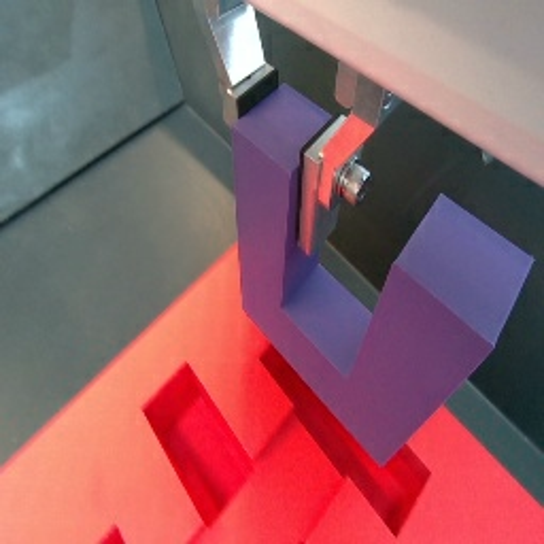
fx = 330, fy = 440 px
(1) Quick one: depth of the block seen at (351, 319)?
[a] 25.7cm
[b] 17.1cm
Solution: b
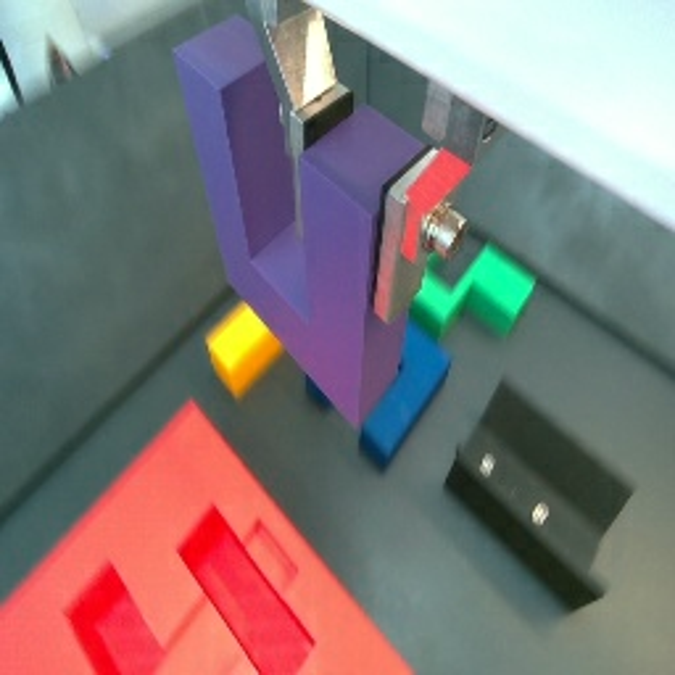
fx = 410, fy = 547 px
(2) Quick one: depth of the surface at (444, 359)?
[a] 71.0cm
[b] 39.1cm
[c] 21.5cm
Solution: b
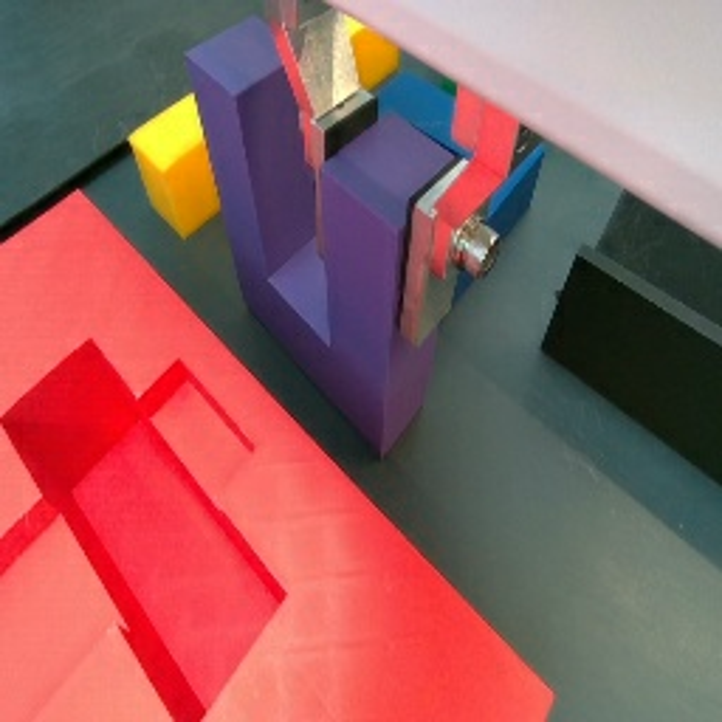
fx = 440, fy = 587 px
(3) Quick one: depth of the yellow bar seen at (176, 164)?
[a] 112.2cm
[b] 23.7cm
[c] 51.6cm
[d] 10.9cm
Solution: b
